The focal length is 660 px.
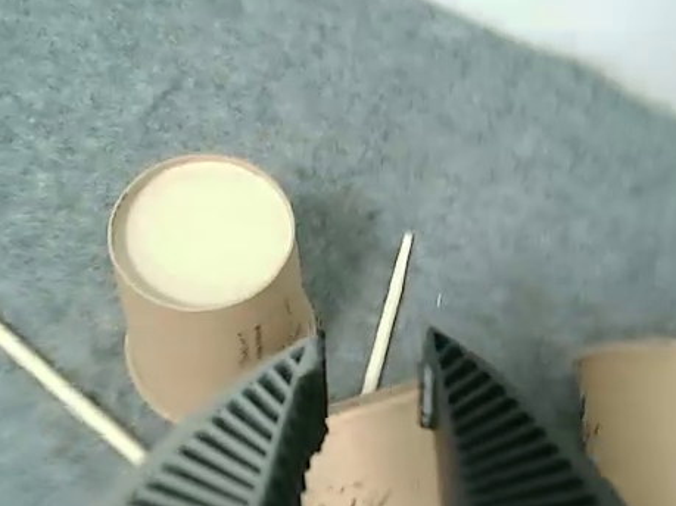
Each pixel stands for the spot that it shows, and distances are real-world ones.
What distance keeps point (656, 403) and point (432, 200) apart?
12.7cm

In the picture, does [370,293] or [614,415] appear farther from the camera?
[370,293]

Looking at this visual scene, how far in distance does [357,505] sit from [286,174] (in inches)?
6.07

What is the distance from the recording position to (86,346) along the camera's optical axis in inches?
10.35

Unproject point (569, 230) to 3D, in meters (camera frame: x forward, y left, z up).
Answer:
(0.289, -0.103, 0.010)

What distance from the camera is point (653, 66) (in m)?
0.32

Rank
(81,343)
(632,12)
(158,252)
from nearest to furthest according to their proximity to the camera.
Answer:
(158,252) → (81,343) → (632,12)

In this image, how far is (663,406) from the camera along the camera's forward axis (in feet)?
0.67

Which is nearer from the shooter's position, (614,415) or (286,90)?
(614,415)

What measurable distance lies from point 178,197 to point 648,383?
0.511 ft

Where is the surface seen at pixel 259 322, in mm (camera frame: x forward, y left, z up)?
(196, 23, -20)

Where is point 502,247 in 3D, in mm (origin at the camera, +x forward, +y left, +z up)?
(285, -72, 2)

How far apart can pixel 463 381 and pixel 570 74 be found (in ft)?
0.83

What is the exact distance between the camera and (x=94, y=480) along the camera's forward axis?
0.801 ft

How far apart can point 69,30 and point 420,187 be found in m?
0.17

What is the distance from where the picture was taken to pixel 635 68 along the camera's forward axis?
1.076ft

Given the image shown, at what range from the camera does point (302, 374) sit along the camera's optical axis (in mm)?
116

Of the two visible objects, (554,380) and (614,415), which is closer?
(614,415)

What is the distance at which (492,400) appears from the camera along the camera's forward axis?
0.351ft

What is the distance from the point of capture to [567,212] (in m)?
0.29

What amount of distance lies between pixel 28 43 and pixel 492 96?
213 mm

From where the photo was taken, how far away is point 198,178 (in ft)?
0.63

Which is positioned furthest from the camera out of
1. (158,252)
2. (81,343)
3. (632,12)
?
(632,12)
